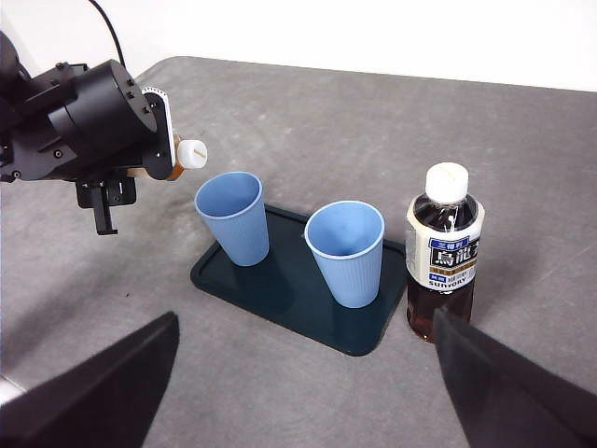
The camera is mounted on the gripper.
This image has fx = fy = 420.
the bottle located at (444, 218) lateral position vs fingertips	right by 10.9 centimetres
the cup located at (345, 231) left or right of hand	right
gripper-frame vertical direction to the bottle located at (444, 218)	down
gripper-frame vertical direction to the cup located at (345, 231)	down
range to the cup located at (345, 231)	48.3 centimetres
